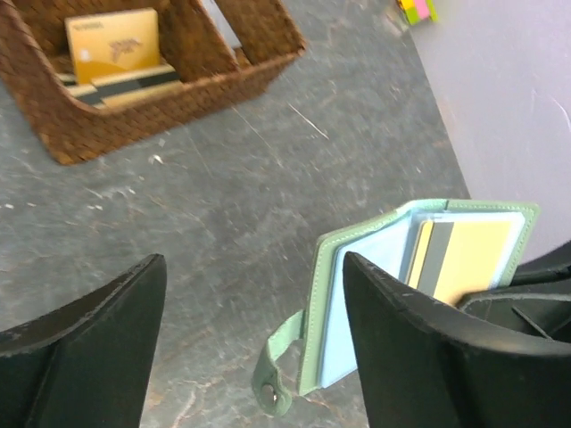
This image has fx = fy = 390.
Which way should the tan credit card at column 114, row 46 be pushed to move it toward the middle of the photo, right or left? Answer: right
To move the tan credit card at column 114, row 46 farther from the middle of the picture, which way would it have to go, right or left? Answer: left
